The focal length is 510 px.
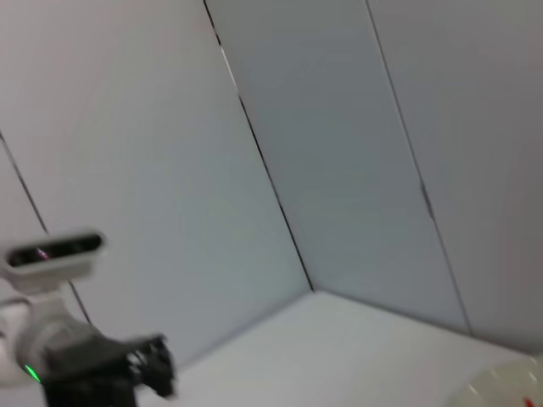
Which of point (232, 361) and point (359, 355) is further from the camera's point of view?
point (232, 361)

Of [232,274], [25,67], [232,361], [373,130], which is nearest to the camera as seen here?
[373,130]

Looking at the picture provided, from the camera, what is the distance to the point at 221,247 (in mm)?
954

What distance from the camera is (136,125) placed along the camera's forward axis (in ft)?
2.860

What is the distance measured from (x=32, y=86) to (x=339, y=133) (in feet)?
1.555

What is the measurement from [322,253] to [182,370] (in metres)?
0.323

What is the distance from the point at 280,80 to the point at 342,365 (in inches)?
17.61

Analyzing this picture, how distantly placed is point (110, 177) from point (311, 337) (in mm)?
425

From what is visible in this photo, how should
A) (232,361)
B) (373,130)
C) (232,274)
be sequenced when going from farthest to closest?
(232,274)
(232,361)
(373,130)

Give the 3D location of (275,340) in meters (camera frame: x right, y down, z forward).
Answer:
(-0.003, 0.234, 0.886)

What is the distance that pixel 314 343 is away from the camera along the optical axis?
82.7cm

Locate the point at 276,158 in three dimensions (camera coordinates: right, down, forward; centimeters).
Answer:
(-0.2, -8.5, 95.0)

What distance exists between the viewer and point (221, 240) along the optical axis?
0.953 m

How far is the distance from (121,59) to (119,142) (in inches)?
5.43

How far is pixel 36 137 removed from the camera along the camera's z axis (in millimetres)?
799

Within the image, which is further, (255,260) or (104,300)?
(255,260)

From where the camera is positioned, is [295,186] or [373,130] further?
[295,186]

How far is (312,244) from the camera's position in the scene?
970 mm

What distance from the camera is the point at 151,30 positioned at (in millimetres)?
882

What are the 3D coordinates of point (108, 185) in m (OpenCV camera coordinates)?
(-0.279, -0.032, 0.852)

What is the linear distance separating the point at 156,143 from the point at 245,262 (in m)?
0.277

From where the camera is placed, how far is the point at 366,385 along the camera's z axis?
669 millimetres

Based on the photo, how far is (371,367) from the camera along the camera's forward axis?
704 mm
